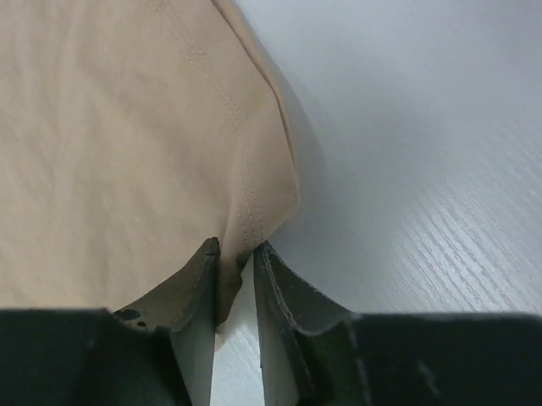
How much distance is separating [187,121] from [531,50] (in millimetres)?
125

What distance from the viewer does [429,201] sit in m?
0.134

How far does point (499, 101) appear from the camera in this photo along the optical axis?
0.419 ft

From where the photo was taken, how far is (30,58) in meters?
0.180

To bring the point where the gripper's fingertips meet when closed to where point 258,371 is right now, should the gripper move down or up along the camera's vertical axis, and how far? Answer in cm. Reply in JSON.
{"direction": "down", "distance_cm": 5.3}

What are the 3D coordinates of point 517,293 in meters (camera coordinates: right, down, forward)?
(0.082, 0.031, 0.129)

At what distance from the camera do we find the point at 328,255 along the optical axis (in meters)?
0.144

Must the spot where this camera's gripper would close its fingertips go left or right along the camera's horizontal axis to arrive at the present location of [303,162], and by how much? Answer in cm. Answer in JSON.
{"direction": "right", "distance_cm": 2.6}

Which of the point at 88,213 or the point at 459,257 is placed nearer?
the point at 459,257

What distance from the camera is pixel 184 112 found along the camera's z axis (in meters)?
0.157

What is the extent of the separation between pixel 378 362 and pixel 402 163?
114 millimetres

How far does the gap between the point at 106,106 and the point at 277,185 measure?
92mm

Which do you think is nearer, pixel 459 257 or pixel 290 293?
pixel 290 293

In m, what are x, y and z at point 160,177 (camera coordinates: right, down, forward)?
(-0.050, -0.012, 0.162)

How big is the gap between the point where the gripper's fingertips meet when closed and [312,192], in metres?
0.037

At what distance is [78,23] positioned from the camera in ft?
0.561

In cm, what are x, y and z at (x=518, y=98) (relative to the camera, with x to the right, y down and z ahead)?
(8.1, -3.4, 12.6)

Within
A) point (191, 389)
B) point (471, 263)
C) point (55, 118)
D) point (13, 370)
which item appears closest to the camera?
point (13, 370)

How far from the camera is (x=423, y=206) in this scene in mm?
135

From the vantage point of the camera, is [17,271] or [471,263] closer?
[471,263]

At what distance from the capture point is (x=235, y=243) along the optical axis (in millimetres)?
148

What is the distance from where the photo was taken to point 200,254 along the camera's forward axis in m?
0.119

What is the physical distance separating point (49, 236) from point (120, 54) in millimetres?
99

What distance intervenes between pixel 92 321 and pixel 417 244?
0.408 feet

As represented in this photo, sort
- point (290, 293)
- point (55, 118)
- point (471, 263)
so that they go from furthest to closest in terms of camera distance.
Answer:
point (55, 118) > point (471, 263) > point (290, 293)

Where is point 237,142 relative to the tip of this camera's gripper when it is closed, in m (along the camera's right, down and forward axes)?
(0.000, -0.043, 0.002)

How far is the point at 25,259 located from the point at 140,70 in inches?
4.66
